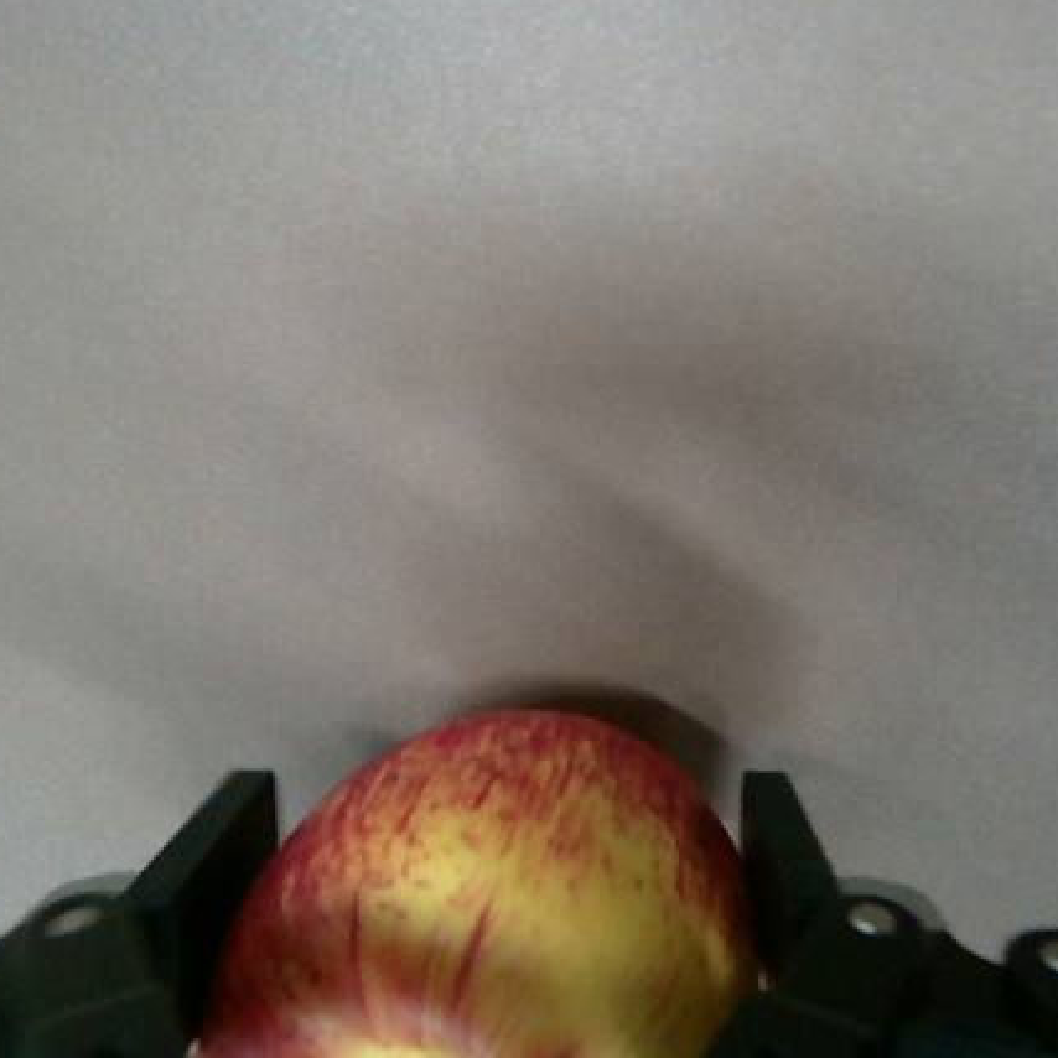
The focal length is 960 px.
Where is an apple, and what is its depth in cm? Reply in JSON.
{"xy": [519, 885], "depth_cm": 11.3}
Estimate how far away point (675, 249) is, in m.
0.139
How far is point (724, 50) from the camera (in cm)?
13.1
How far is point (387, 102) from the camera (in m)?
0.139
